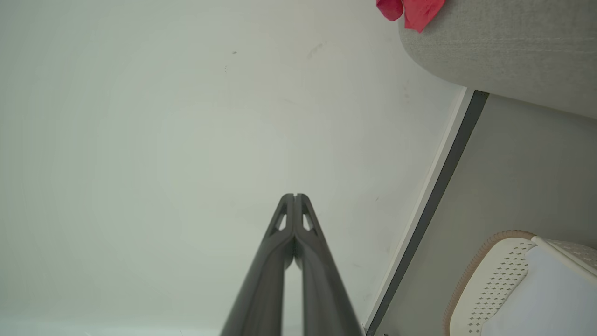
Give an estimate of the distance between point (191, 287) and point (457, 121).
[A] 0.445 m
[B] 0.964 m
[C] 0.206 m
[D] 0.095 m
B

Give an estimate of the distance between point (406, 287) and point (257, 103).
[A] 0.504 m
[B] 0.802 m
B

Give an estimate of the distance between point (181, 25) and point (415, 244).
[A] 0.438 m
[B] 1.736 m
[C] 0.872 m
C

Point (181, 25) is how far from the camera?
[A] 0.302 m
[B] 0.880 m
[C] 0.431 m
[D] 0.616 m
C

